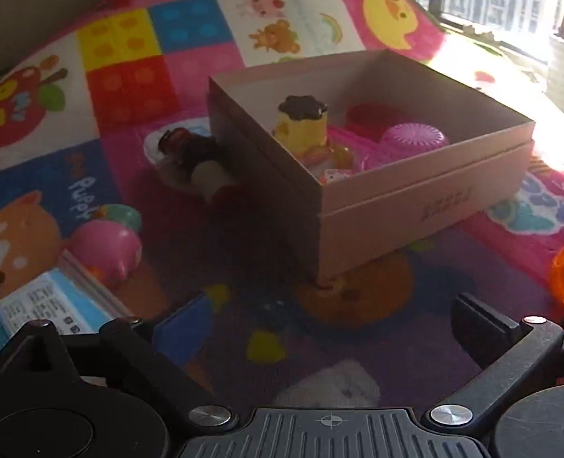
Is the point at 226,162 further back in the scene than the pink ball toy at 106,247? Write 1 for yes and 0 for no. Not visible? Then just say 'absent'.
1
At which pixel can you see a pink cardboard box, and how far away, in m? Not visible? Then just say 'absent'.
437,187, 0.237m
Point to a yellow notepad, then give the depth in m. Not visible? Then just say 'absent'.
absent
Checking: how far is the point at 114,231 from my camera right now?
0.236m
